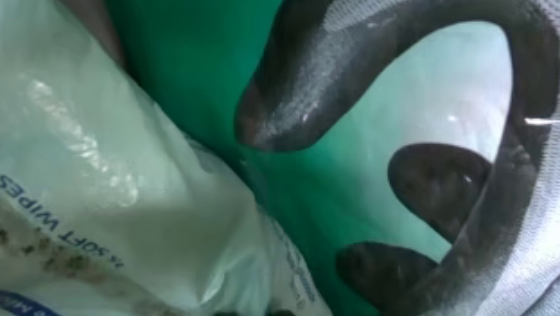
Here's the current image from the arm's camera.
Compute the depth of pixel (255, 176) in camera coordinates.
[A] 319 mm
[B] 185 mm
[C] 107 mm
C
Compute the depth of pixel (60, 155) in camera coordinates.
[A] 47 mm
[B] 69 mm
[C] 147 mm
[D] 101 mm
D
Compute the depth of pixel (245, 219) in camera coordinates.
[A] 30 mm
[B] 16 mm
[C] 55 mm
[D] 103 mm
D
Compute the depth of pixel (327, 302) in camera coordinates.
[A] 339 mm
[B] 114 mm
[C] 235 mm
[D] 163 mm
B
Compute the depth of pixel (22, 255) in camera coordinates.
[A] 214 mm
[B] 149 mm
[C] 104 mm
C
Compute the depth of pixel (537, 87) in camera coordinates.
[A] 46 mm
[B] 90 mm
B
